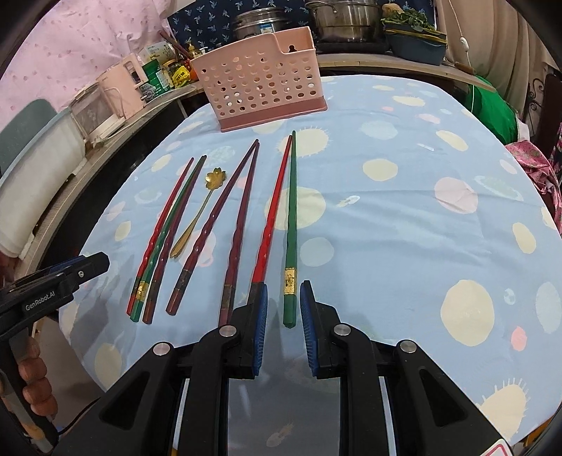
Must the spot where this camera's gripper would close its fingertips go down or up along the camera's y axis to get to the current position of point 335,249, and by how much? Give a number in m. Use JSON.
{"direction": "up", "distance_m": 0.026}

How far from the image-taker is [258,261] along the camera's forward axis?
6.20 inches

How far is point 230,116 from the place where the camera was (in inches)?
12.31

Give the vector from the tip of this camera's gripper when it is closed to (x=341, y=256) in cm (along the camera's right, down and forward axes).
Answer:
(4.0, -2.2, 1.7)

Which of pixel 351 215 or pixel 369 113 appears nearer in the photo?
pixel 351 215

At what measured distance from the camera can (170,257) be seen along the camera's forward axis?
18.3 centimetres

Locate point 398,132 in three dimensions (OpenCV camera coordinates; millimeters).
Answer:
(142, -127, 218)

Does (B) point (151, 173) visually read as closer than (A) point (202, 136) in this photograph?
Yes

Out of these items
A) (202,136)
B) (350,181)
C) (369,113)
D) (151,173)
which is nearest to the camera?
(350,181)

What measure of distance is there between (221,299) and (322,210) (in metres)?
0.105

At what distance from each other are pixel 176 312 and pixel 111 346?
0.093m

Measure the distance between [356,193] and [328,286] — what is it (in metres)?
0.087

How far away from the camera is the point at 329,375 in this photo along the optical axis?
65mm

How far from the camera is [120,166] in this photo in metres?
0.536

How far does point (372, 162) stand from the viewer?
0.196m

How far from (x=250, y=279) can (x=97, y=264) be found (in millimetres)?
139

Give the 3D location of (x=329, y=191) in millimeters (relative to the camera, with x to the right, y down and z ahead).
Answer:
(42, -39, 186)

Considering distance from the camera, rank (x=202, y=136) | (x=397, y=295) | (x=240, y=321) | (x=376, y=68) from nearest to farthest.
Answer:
(x=240, y=321) < (x=397, y=295) < (x=202, y=136) < (x=376, y=68)

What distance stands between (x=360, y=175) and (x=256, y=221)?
104 millimetres

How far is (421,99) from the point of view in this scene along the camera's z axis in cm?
28.1

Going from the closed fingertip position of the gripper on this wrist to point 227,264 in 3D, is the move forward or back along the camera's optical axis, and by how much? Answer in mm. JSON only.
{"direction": "forward", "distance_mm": 37}

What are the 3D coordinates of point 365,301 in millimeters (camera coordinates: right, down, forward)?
(51, 41, 124)

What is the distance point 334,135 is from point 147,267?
0.837 ft

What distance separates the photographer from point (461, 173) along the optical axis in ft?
0.520

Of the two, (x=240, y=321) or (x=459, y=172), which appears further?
(x=459, y=172)

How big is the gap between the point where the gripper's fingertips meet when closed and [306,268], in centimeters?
2.8

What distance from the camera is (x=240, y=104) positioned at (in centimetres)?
29.3
